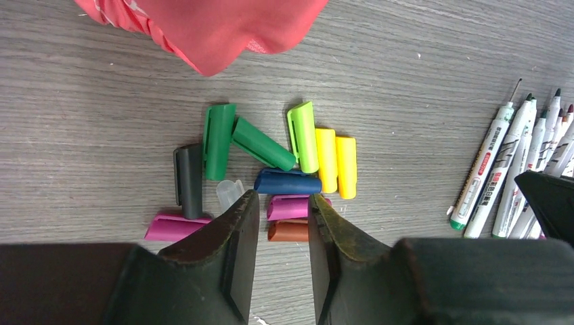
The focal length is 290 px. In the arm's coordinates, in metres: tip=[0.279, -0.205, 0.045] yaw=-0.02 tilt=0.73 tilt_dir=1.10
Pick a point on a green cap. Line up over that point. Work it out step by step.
Green cap: at (250, 139)
Going straight down, the gripper lands at: (269, 187)
Offset right in the image ≈ -0.011 m
Offset up in the image ≈ 0.029 m
Image right, in the arm's axes = (cos(yaw), sin(yaw)) = (cos(-0.02), sin(-0.02)) = (1.000, -0.020)
Image up, in the arm's axes = (-sin(yaw), cos(yaw)) = (0.020, 1.000)
Move = offset right × image right + offset up × image up = -0.011 × (1.000, -0.020) + 0.029 × (0.020, 1.000) = (-0.010, 0.029) m
Goal = tip + move = (0.279, -0.205) + (-0.010, 0.029) = (0.269, -0.176) m
Length of the move = √((-0.010)² + 0.029²) = 0.031 m
Lined up already (within 0.02 m)? 0.031 ≥ 0.02, so no
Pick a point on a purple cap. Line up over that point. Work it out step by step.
Purple cap: at (288, 206)
Going straight down, the gripper lands at: (269, 187)
Offset right in the image ≈ 0.011 m
Offset up in the image ≈ -0.013 m
Image right, in the arm's axes = (cos(yaw), sin(yaw)) = (cos(-0.02), sin(-0.02)) = (1.000, -0.020)
Image up, in the arm's axes = (-sin(yaw), cos(yaw)) = (0.020, 1.000)
Move = offset right × image right + offset up × image up = 0.011 × (1.000, -0.020) + (-0.013) × (0.020, 1.000) = (0.011, -0.013) m
Goal = tip + move = (0.279, -0.205) + (0.011, -0.013) = (0.290, -0.218) m
Length of the move = √(0.011² + (-0.013)²) = 0.017 m
Lined up already (within 0.02 m)? 0.017 < 0.02, so yes
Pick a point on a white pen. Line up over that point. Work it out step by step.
White pen: at (501, 123)
Going straight down, the gripper lands at: (269, 187)
Offset right in the image ≈ 0.187 m
Offset up in the image ≈ 0.031 m
Image right, in the arm's axes = (cos(yaw), sin(yaw)) = (cos(-0.02), sin(-0.02)) = (1.000, -0.020)
Image up, in the arm's axes = (-sin(yaw), cos(yaw)) = (0.020, 1.000)
Move = offset right × image right + offset up × image up = 0.187 × (1.000, -0.020) + 0.031 × (0.020, 1.000) = (0.188, 0.027) m
Goal = tip + move = (0.279, -0.205) + (0.188, 0.027) = (0.467, -0.178) m
Length of the move = √(0.188² + 0.027²) = 0.190 m
Lined up already (within 0.02 m)? 0.190 ≥ 0.02, so no
